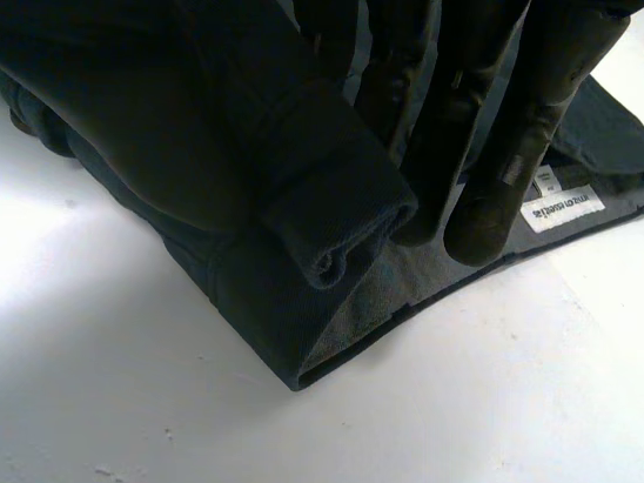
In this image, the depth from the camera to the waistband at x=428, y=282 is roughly 19 cm.
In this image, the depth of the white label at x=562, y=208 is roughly 25 cm.
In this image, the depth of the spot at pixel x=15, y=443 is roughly 12 cm.
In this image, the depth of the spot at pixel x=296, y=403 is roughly 15 cm.
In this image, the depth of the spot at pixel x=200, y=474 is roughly 13 cm.
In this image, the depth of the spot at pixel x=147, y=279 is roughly 15 cm.
